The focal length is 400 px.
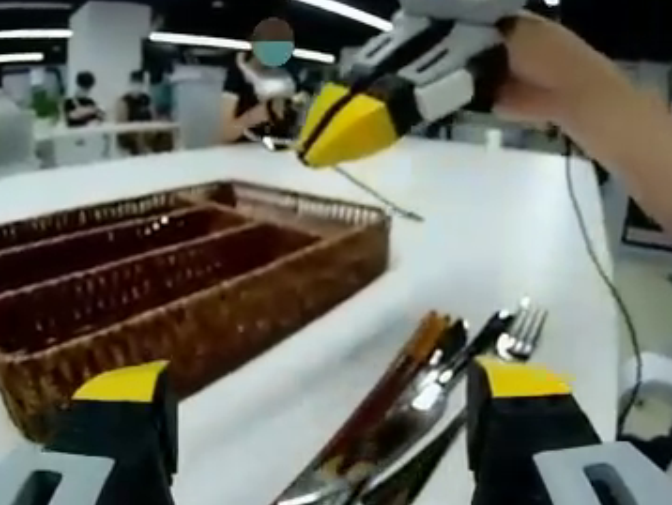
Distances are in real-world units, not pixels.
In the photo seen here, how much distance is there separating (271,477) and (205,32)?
4504 millimetres

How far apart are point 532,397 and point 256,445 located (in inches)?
5.18

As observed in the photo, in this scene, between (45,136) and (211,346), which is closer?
(211,346)

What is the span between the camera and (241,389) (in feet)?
0.683

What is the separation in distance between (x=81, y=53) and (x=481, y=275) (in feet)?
13.609

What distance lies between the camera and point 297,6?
3.750m

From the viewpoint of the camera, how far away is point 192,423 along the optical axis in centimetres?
17.8

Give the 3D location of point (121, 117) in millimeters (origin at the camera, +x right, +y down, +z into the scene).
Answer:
(-1719, -1046, 2713)

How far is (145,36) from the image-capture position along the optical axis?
3350mm

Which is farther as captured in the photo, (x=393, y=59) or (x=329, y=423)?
(x=393, y=59)

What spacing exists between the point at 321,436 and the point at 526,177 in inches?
36.91

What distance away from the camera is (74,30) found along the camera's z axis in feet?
9.227

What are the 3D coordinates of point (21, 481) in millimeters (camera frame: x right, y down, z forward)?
(-55, 46, 47)

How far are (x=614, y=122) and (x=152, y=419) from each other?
0.969 ft

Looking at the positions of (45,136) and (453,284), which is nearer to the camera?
(453,284)

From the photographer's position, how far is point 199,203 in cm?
39.4

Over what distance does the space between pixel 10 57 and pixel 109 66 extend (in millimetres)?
1206

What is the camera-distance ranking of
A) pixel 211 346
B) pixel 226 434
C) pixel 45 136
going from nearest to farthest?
pixel 226 434, pixel 211 346, pixel 45 136

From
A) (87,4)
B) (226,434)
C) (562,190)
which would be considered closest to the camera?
(226,434)

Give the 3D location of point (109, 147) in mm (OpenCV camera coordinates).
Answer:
(-1701, -753, 2569)

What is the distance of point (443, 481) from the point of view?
151 millimetres

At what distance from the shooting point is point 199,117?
1.610 m

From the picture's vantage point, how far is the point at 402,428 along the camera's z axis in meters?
0.183
